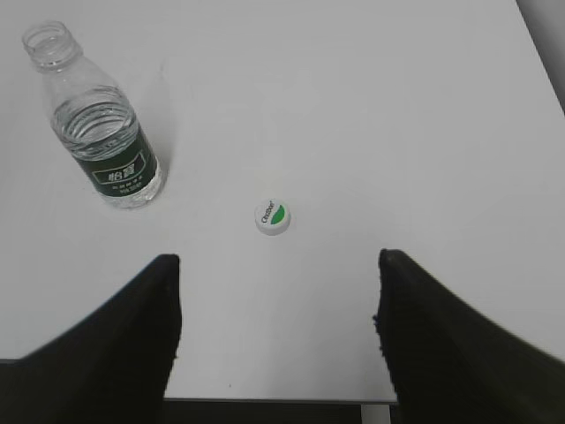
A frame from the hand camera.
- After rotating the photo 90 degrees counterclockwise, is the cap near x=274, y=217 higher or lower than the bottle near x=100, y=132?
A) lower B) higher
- B
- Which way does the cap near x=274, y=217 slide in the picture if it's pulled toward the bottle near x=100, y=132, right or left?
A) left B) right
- A
